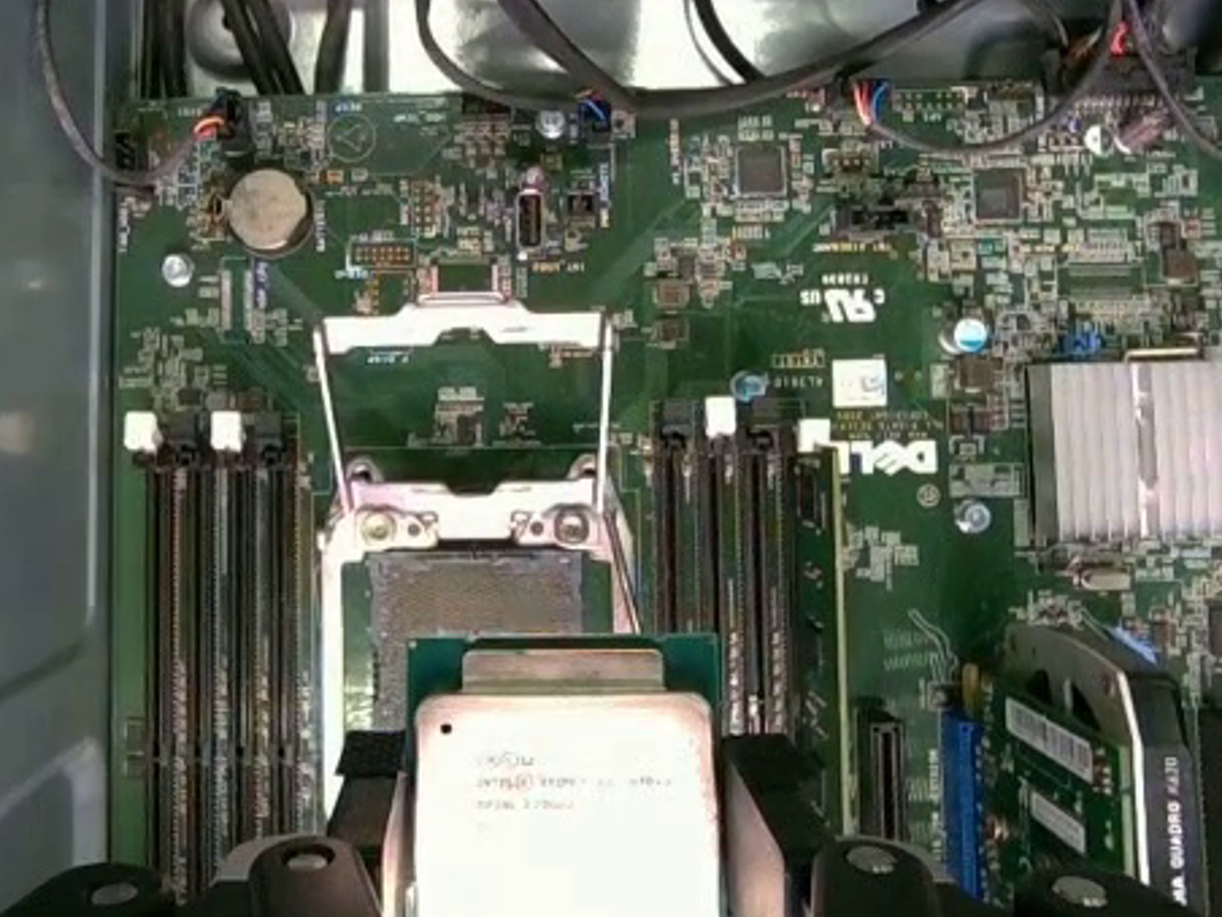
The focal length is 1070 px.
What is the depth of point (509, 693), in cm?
14.9
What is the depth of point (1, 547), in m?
0.215
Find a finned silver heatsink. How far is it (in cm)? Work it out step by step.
Pixel: (1136, 439)
Edges: (1134, 363), (1141, 539)
Size in pixels = √((1141 - 1134)² + (539 - 363)²) = 176 px
Physical size ≈ 4.1 cm
Depth = focal length × physical size / size in pixels = 1070 × 4.1 / 176 = 24.9 cm
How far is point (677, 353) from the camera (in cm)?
26.4
